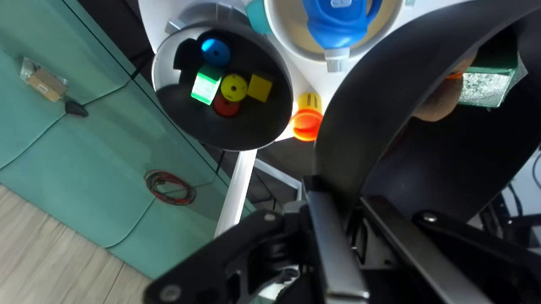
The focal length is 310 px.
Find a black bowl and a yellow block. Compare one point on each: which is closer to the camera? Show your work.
Black bowl: pixel (372, 106), depth ≈ 12.2 cm
Yellow block: pixel (260, 88), depth ≈ 40.7 cm
Depths: 12.2 < 40.7
Answer: black bowl
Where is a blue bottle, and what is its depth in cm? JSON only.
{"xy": [338, 21], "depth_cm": 26.8}
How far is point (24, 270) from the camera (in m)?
1.58
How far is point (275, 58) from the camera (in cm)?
32.7
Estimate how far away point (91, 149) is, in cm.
179.8
